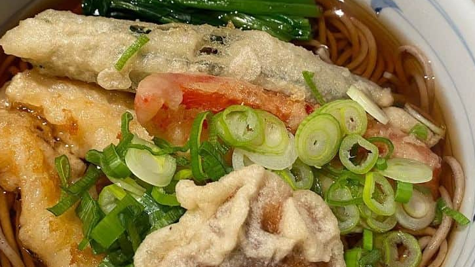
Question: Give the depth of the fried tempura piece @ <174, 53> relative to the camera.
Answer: Depth: 28.0 centimeters.

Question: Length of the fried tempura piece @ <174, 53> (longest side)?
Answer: Around 11.4 centimeters, longest side.

